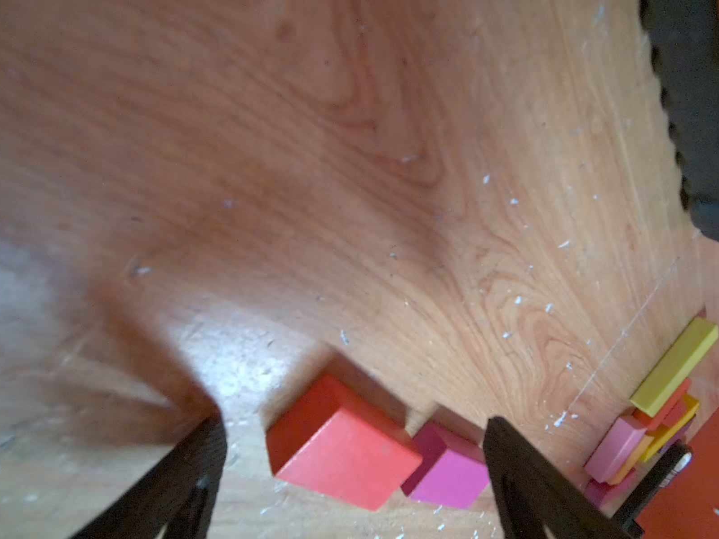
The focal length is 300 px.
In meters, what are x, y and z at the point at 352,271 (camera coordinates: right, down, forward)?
(-0.002, 0.001, 0.093)

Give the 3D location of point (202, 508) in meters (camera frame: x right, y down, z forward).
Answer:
(-0.045, 0.063, 0.086)

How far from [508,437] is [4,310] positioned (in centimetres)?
11.9

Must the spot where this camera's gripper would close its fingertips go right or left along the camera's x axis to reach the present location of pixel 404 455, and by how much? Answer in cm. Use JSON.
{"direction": "right", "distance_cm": 2.0}

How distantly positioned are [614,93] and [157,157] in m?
0.153

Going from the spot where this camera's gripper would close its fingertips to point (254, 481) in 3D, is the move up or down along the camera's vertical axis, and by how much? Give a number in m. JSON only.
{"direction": "down", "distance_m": 0.024}

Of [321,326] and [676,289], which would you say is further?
[676,289]

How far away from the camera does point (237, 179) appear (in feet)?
0.226

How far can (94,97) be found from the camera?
0.053 m

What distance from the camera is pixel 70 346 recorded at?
0.067m

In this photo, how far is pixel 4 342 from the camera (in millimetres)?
61

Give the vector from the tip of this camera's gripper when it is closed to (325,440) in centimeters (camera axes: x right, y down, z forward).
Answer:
(-0.9, 0.4, 0.3)

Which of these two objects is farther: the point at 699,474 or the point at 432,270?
the point at 699,474

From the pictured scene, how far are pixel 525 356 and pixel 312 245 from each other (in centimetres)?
13.9

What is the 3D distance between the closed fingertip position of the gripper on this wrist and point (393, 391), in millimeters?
34

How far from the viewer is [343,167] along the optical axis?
7.9 centimetres

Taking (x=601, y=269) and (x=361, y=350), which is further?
(x=601, y=269)

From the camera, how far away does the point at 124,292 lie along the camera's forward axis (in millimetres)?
67

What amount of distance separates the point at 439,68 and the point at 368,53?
2.2cm

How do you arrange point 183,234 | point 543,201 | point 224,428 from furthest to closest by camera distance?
point 543,201, point 224,428, point 183,234

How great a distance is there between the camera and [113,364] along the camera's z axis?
0.073 metres

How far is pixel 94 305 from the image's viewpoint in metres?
0.066

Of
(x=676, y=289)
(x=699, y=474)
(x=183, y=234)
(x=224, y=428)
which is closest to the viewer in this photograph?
(x=183, y=234)

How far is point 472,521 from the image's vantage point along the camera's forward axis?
226 mm

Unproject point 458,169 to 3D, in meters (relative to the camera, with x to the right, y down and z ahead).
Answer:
(0.031, -0.030, 0.096)

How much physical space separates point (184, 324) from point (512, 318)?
0.442 ft

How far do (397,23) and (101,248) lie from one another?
0.082 m
